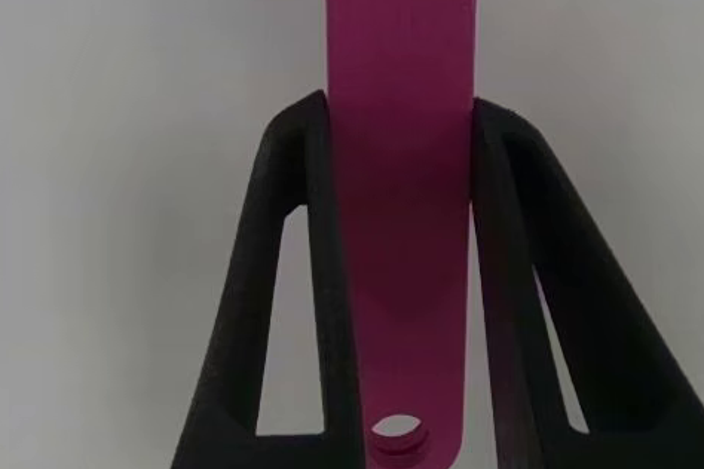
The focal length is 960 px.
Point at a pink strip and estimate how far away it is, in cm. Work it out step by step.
Location: (397, 281)
Edges: (328, 67), (473, 67)
Apparent size = 473 - 328 = 145 px
Physical size ≈ 1.7 cm
Distance from the camera = focal length * physical size / apparent size = 960 * 1.7 / 145 = 11.3 cm
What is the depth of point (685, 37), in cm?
18.8
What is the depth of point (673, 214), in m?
0.182
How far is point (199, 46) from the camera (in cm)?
19.5
